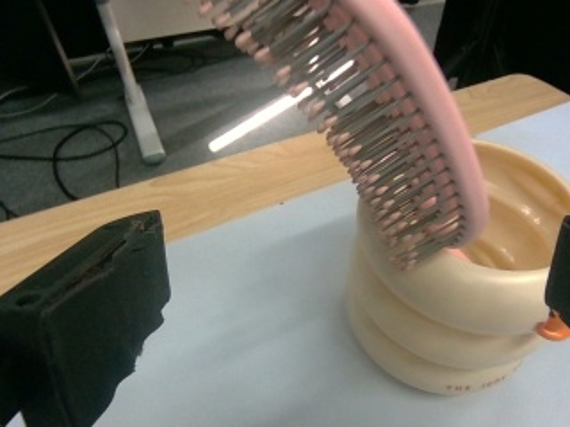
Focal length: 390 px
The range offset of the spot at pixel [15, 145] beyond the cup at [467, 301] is 129.7 cm.
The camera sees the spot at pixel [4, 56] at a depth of 138.8 cm.
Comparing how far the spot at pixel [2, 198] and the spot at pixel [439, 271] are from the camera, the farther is the spot at pixel [2, 198].
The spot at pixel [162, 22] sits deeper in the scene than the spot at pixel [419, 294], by 128.0 cm.
